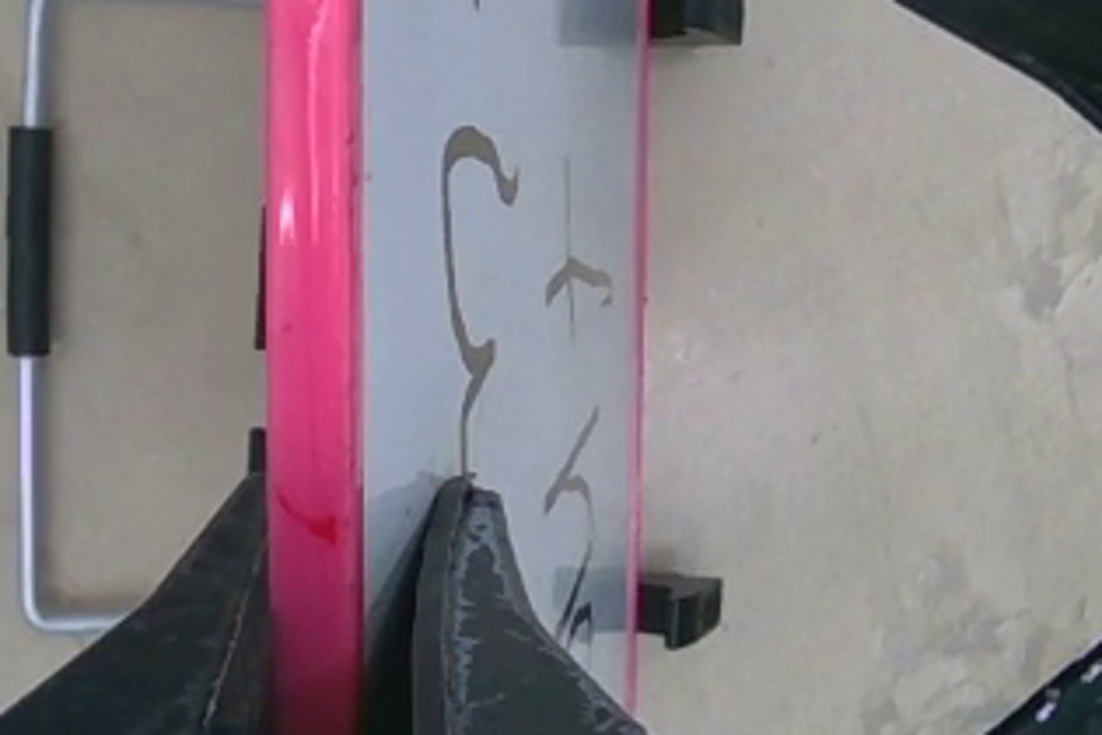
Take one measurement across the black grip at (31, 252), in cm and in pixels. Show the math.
Actual span ≈ 5.3 cm
Endpoints: (31, 127), (31, 355)
Span in pixels = 355 - 127 = 228 px
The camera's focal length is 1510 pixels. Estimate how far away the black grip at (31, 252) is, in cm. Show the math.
Distance from the camera = focal length * actual span / span in pixels = 1510 * 5.3 / 228 = 35.1 cm
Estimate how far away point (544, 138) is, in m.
0.20
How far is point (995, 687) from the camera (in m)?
0.44
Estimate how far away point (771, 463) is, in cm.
41.2
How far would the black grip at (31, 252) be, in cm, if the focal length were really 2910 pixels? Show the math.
Distance from the camera = focal length * actual span / span in pixels = 2910 * 5.3 / 228 = 67.6 cm
